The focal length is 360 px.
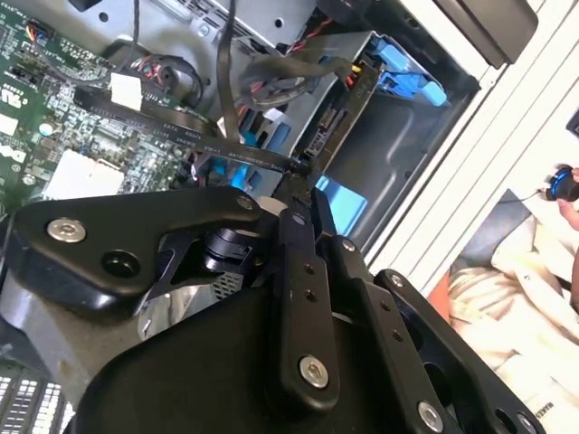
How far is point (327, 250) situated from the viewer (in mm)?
126

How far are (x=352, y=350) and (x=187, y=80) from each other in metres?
0.26

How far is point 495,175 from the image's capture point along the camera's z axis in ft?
1.52

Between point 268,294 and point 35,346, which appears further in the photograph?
point 268,294

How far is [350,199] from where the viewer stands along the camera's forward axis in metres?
0.21

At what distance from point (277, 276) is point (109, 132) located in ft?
0.79

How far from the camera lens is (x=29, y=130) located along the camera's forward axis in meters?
0.25

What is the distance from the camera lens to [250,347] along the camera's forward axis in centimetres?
7.2

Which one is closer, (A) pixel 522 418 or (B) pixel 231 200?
(A) pixel 522 418

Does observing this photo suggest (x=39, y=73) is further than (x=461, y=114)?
Yes

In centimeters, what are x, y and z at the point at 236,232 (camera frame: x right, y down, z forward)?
(-1.5, 0.5, 10.4)

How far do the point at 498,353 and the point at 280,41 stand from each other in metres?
0.64

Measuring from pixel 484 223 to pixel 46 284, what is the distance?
83.7cm

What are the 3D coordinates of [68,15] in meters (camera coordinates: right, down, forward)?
(-0.153, -0.139, 0.246)

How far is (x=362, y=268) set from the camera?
0.375ft

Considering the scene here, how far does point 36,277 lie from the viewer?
6.3cm

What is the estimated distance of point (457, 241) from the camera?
1.608 ft
